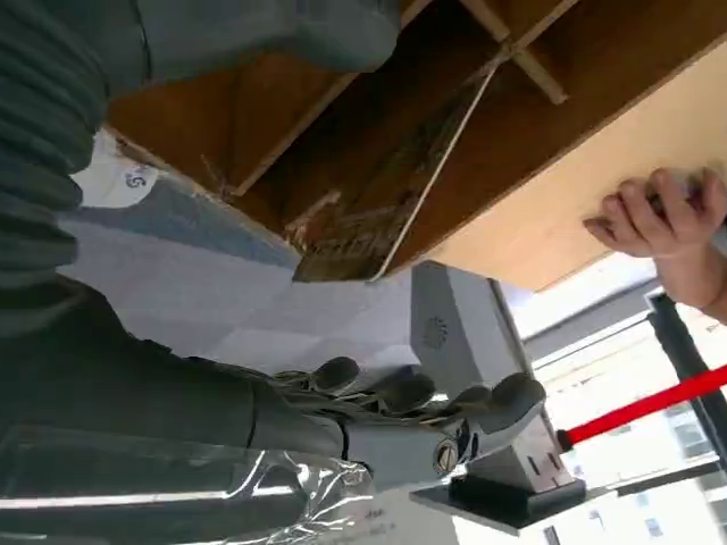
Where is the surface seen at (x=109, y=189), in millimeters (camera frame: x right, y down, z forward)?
(-135, -45, 275)

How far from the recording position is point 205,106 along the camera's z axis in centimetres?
18.9

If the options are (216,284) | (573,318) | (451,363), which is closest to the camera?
(451,363)

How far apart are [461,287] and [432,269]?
10.2 cm

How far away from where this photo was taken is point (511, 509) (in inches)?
40.81

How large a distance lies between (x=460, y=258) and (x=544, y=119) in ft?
1.155

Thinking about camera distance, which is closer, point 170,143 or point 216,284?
point 170,143

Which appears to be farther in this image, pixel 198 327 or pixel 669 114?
pixel 198 327

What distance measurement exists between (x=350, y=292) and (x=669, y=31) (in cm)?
209.2

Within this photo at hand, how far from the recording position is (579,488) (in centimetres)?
119.3

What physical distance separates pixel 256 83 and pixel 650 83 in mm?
133

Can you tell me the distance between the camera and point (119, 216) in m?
1.477

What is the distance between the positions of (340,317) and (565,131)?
228.0cm

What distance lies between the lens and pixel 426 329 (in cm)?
141.2

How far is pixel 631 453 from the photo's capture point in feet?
10.698

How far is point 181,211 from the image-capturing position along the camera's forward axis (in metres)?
1.518

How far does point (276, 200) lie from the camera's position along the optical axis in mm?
195

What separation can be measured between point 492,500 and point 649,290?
8.257 ft

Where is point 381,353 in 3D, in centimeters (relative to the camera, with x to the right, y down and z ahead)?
(11.3, 49.2, 297.3)

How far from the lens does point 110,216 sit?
146.9 cm

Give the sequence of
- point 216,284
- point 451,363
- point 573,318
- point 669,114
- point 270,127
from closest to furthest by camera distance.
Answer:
point 270,127 < point 669,114 < point 451,363 < point 216,284 < point 573,318

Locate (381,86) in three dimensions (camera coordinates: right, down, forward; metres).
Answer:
(0.006, -0.064, 0.170)
